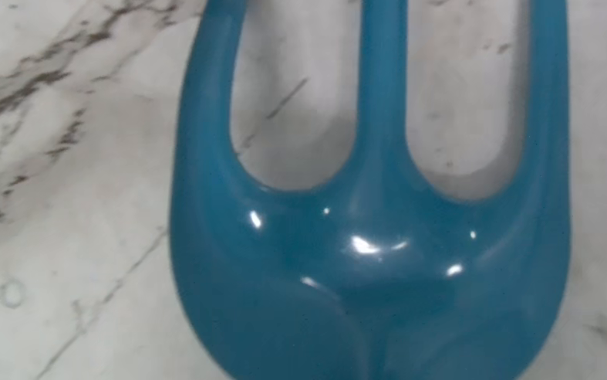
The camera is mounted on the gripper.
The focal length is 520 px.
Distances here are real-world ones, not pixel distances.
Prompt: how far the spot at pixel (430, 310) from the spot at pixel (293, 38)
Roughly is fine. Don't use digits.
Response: five centimetres

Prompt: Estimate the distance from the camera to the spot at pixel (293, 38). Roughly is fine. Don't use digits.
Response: ten centimetres

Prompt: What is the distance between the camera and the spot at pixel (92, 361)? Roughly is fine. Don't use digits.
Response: eleven centimetres

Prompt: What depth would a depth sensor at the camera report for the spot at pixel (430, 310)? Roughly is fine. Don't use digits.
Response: nine centimetres

